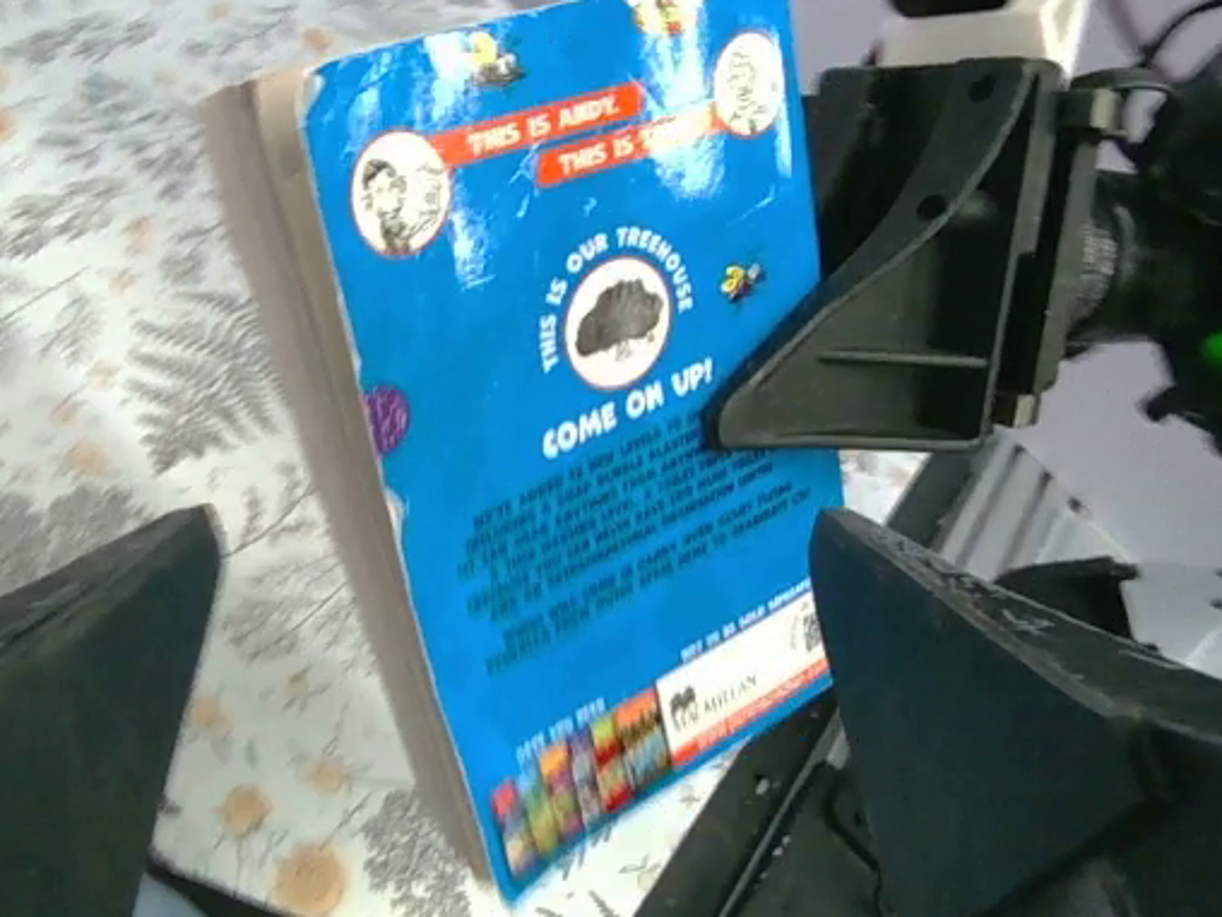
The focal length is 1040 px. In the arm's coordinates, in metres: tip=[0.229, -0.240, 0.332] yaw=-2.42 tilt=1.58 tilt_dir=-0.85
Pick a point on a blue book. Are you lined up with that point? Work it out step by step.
Blue book: at (576, 391)
Going straight down, the gripper lands: below the image
Error right in the image ≈ 0.031 m
Error up in the image ≈ 0.064 m
Image right, in the arm's axes = (cos(yaw), sin(yaw)) = (cos(-2.42), sin(-2.42)) = (-0.751, -0.661)
Image up, in the arm's axes = (-sin(yaw), cos(yaw)) = (0.661, -0.751)
Move = error right × image right + error up × image up = 0.031 × (-0.751, -0.661) + 0.064 × (0.661, -0.751) = (0.019, -0.069) m
New position = tip + move = (0.229, -0.240) + (0.019, -0.069) = (0.248, -0.309) m
Length of the move = √(0.019² + (-0.069)²) = 0.072 m
Lined up (within 0.02 m)? 0.072 ≥ 0.02, so no
